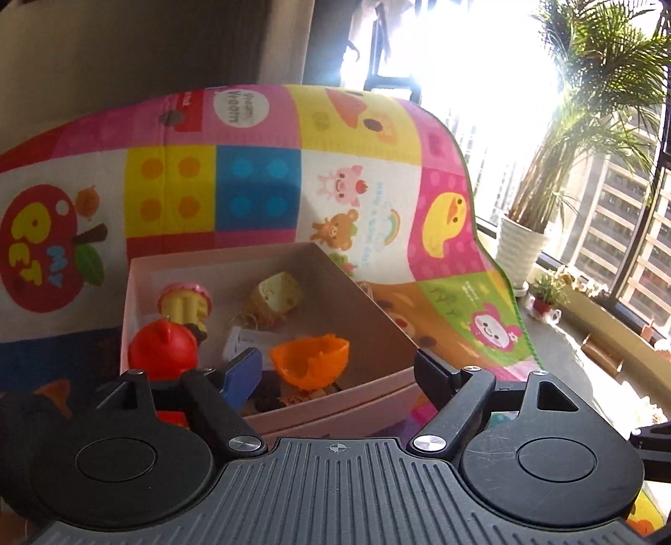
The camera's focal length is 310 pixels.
### Say the depth of the point at [503, 275]. [inches]
23.2

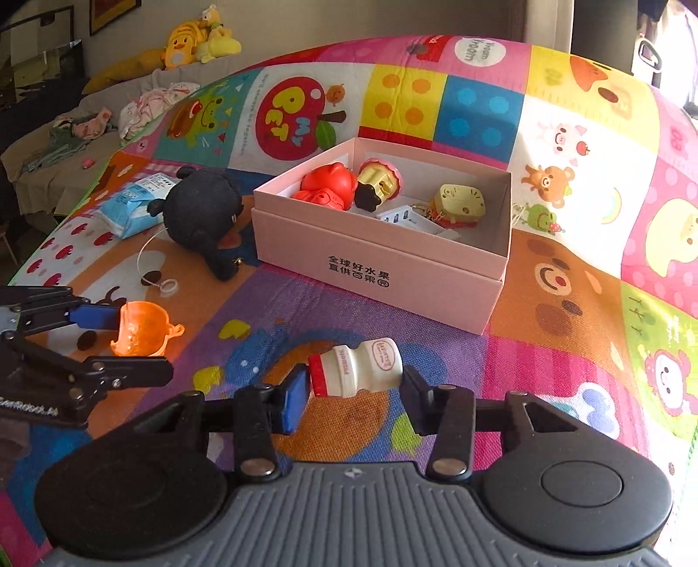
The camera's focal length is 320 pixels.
### Say the depth of the point at [558, 257]. [inches]
12.2

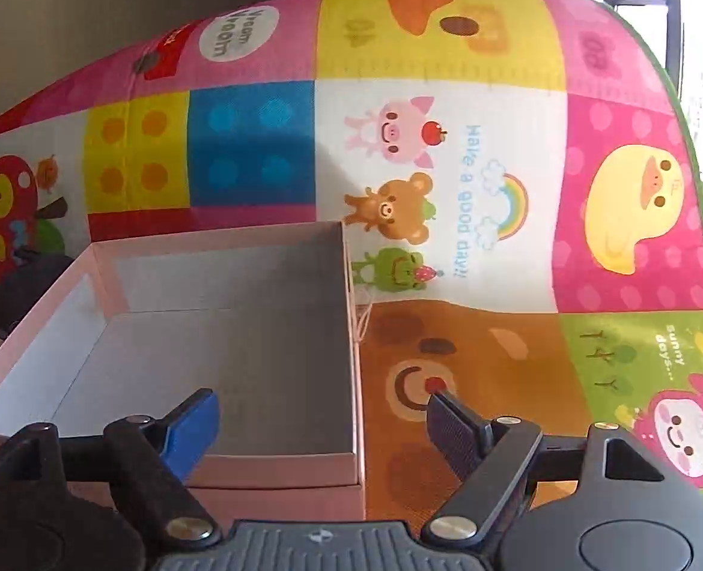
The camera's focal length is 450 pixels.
### Say the depth of the point at [110, 447]. [inches]
2.9

